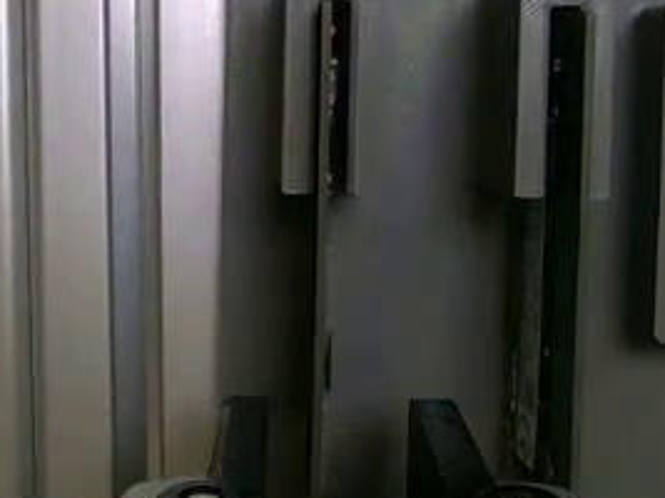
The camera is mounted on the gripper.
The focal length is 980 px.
(1) Guess how far the upright ram seen at (332, 100) is from the lens. Reply in plain English.
Solution: The upright ram seen at (332, 100) has a depth from the camera of 157 millimeters.
(2) does the grey holder seen at (434, 260) sit further than 80 millimeters away from the lens
Solution: Yes.
(3) What distance is there between the spot at (207, 145) and the grey holder seen at (434, 260)? Reply in plain English.
Solution: The distance separating the spot at (207, 145) and the grey holder seen at (434, 260) is roughly 46 millimeters.
